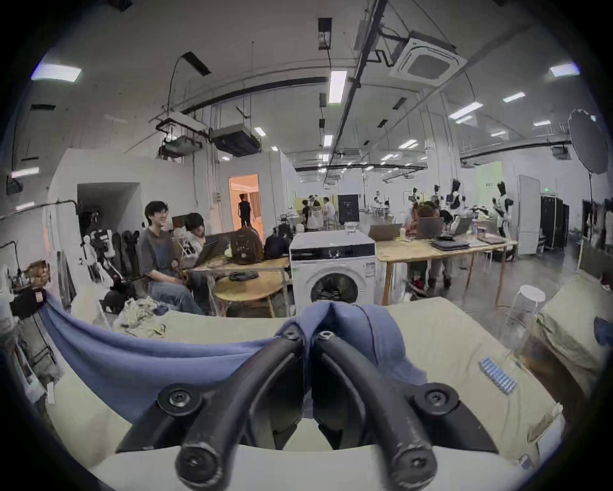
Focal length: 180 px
Would the spot at (178, 303) be more than 0.73m from the camera in this shot? Answer: yes
how far the spot at (209, 191) from the spot at (223, 306) Answer: ~4.85m
Quick one: depth of the spot at (209, 191)? Answer: ~5.29m
So how far away from us is the spot at (237, 283) in this picture? Answer: ~1.74m
depth check: the spot at (267, 128) vs the spot at (156, 181), which is farther Answer: the spot at (267, 128)
What distance is there between the spot at (156, 181) and the spot at (395, 134)? Answer: ~9.01m
How much distance separates the camera from the spot at (223, 306)? Answer: ~1.78m
